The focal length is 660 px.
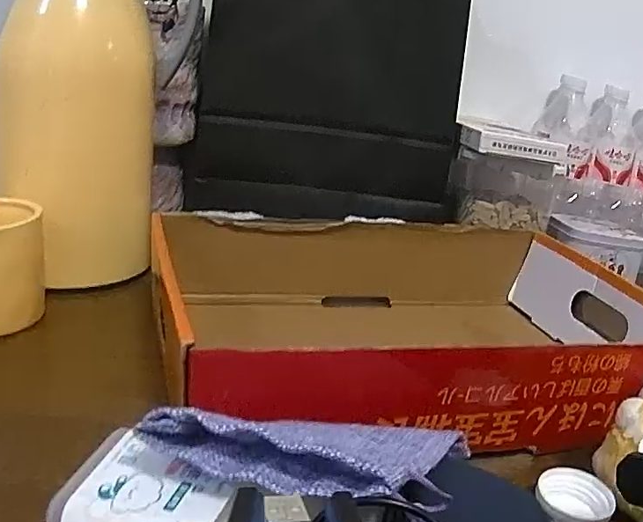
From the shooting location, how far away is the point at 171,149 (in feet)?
2.126

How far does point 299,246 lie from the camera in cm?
49.8

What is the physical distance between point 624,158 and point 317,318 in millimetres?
478

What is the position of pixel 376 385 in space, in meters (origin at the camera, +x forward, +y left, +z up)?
(0.286, -0.025, -0.055)

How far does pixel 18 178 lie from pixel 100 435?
243 millimetres

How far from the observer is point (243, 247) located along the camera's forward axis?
1.598ft

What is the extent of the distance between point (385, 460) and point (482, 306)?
1.174 ft

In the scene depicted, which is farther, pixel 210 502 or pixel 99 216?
pixel 99 216

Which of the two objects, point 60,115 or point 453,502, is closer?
point 453,502

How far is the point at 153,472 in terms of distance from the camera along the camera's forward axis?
216 mm

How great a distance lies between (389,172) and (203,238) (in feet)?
0.812

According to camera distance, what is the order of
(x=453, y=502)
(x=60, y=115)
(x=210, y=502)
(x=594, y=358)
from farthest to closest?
(x=60, y=115)
(x=594, y=358)
(x=453, y=502)
(x=210, y=502)

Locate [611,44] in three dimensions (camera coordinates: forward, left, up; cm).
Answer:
(73.6, -36.2, 28.2)

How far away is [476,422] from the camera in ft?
1.031

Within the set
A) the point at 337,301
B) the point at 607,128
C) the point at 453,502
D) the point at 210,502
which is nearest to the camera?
the point at 210,502

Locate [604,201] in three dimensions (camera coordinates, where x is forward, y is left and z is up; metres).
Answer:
(0.745, -0.344, 0.081)

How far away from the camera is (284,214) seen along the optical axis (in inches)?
26.03

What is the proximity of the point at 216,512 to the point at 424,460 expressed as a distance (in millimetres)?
85

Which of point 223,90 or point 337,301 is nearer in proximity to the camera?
point 337,301

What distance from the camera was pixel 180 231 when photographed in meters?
0.470

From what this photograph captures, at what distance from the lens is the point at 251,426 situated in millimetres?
212

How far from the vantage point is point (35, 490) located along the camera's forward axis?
26.5 cm

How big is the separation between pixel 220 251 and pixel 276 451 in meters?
0.297
